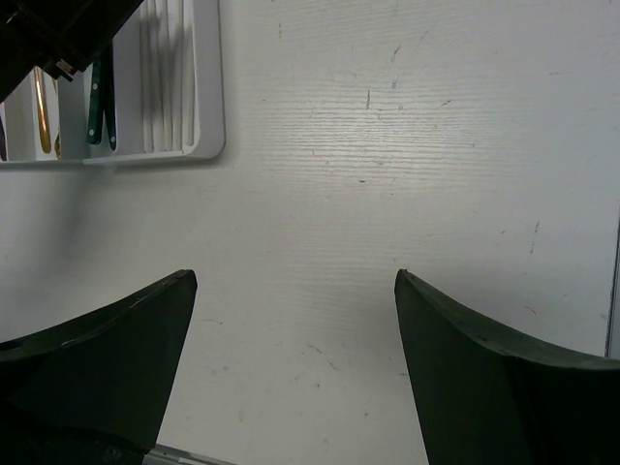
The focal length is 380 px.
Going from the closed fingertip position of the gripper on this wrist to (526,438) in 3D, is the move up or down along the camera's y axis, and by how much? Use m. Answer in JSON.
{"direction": "down", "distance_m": 0.018}

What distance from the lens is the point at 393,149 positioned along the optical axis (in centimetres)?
32.0

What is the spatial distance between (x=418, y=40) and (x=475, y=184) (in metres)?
0.125

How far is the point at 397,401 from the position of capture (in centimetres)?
34.2

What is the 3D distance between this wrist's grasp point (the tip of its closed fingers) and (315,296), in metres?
0.210

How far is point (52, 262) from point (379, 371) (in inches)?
15.84

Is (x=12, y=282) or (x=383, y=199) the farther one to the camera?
(x=12, y=282)

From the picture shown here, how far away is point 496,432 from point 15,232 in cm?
57.0

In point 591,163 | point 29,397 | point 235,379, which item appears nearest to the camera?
point 29,397

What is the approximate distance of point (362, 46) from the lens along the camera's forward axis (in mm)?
319

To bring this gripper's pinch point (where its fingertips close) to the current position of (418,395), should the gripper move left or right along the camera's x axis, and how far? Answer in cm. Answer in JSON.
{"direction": "right", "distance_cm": 4.1}

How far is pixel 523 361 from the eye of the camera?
65 millimetres

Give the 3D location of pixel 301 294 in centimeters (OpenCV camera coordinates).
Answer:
(-0.8, 5.3, 35.9)

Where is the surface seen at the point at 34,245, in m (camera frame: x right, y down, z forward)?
(-0.340, 0.009, 0.462)

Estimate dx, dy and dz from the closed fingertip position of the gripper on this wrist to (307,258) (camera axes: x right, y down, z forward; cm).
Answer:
(0.4, 0.2, 20.4)

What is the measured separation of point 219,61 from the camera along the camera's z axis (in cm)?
35.6

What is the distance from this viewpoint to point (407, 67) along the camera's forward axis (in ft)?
1.016

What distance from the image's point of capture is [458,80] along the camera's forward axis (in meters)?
0.299

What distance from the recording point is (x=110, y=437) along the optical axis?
8.9 centimetres

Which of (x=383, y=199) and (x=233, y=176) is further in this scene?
(x=233, y=176)

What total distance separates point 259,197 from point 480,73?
214 mm

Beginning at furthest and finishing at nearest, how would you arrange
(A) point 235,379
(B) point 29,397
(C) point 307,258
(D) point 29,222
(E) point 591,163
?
(D) point 29,222 → (A) point 235,379 → (C) point 307,258 → (E) point 591,163 → (B) point 29,397

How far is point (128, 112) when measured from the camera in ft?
1.225

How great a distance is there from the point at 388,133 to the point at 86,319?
278mm

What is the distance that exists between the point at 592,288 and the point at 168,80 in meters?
0.416

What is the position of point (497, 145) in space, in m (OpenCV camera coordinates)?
(0.147, -0.072, 0.295)

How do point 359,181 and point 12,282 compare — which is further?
point 12,282
